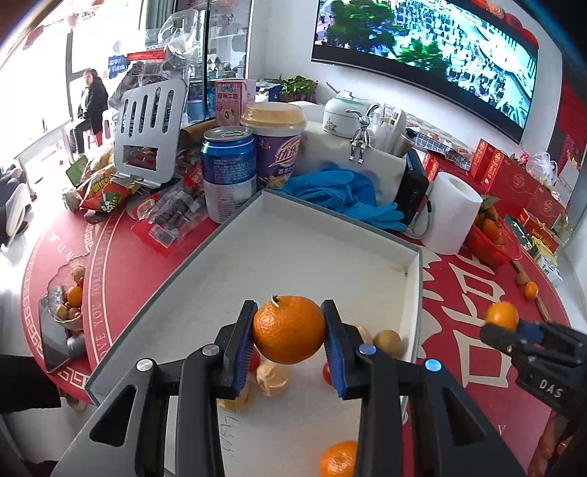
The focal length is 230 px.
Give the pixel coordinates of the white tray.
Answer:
(311, 238)

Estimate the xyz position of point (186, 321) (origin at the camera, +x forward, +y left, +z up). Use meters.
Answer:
(0.179, 0.090, -0.062)

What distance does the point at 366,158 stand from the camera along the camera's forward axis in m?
0.267

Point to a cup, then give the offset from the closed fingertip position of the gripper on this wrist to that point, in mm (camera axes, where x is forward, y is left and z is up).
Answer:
(276, 142), offset (108, 13, 159)

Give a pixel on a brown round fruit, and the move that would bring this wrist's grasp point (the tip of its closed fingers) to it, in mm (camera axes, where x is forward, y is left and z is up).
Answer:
(388, 340), offset (29, -82, -38)

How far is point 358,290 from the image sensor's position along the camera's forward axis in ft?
0.729

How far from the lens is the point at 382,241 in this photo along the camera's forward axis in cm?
24.3

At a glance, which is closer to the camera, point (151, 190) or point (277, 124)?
point (277, 124)

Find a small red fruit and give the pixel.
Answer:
(326, 372)

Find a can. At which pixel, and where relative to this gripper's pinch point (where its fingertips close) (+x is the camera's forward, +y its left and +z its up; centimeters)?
[228, 173], offset (8.9, 6.2, 11.6)

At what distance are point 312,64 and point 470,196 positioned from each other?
188.3 centimetres

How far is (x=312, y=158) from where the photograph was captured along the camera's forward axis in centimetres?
29.7

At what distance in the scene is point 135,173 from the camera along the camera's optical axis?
0.248 metres

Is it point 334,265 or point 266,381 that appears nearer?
point 266,381

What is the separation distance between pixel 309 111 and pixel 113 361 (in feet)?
1.284

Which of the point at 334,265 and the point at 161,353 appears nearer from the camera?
the point at 161,353

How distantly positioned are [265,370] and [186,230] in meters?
0.191

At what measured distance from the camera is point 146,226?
0.752 feet

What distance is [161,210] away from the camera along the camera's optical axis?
0.812ft

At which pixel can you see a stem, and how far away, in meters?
(275, 301), 0.099 meters

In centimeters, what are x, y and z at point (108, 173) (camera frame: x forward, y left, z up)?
(27.4, 30.2, 13.0)

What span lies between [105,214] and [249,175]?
0.841ft

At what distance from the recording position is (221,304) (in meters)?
0.195
